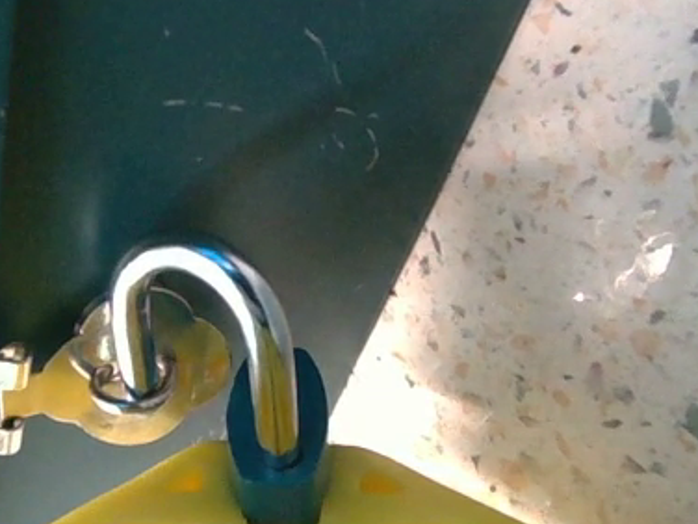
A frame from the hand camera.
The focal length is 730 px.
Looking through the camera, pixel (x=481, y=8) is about 84 millimetres away.
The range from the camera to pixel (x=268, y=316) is 73 millimetres.
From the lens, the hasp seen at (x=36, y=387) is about 80 millimetres away.
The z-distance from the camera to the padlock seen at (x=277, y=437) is 76 millimetres.
